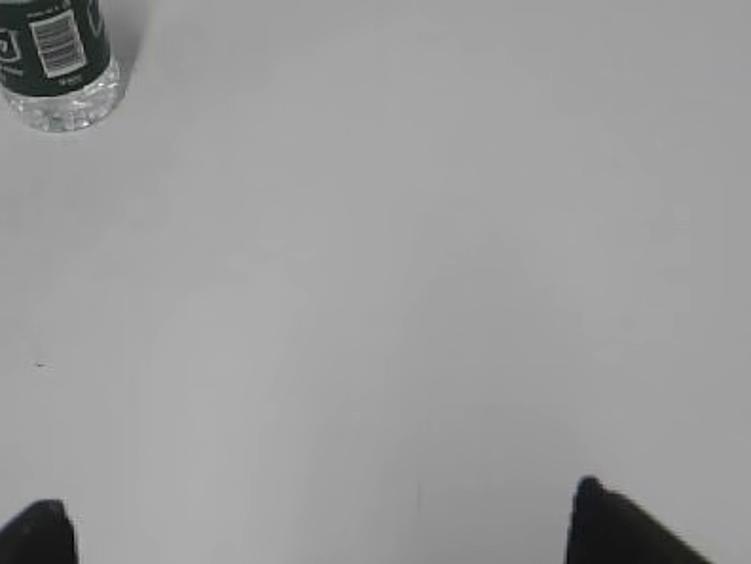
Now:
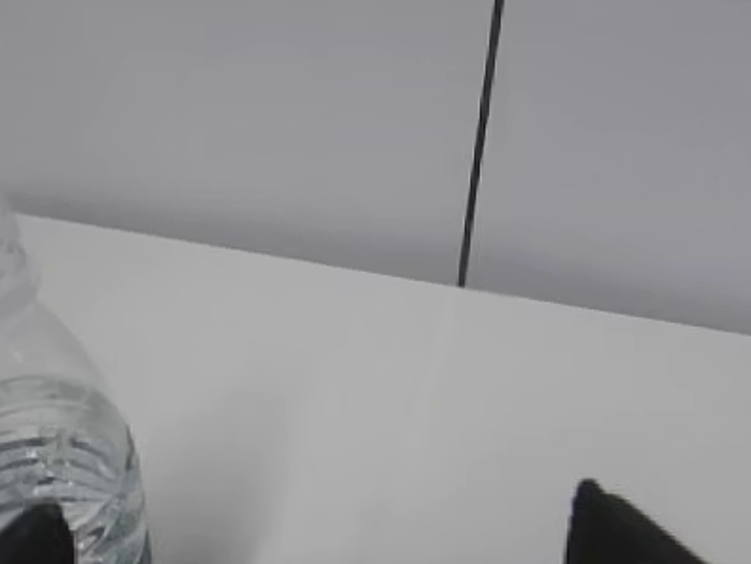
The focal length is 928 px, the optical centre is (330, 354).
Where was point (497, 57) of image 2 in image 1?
out of view
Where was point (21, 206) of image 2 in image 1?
out of view
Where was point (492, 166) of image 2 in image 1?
out of view
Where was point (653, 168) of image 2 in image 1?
out of view
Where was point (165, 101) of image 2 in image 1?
out of view
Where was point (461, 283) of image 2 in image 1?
out of view
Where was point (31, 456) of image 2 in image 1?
out of view
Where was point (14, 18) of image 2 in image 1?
out of view
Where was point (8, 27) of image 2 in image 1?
out of view
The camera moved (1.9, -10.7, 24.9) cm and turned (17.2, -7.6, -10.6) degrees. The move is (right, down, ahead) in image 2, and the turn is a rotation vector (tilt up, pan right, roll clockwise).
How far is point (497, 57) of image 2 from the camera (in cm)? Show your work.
Match in image 1: out of view, so can't triangulate
Estimated depth ≈ 42.9 cm
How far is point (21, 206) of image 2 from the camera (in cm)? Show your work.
Match in image 1: out of view, so can't triangulate
Estimated depth ≈ 54.4 cm
